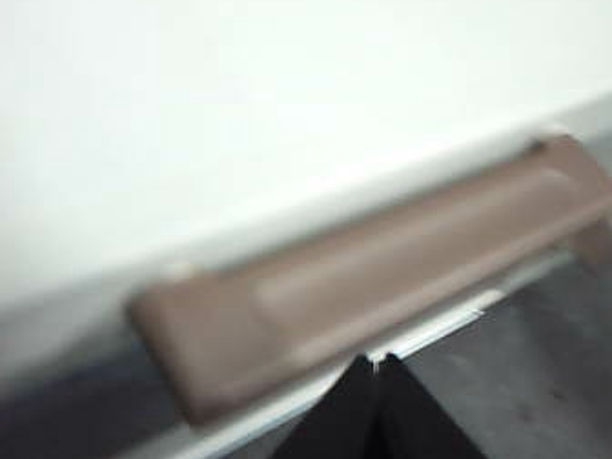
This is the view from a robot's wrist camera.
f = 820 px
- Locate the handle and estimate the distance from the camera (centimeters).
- x=383, y=268, 18.3 centimeters
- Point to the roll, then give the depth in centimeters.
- No roll in view, so I can't say.
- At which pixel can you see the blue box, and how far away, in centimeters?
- I can't spot any blue box.
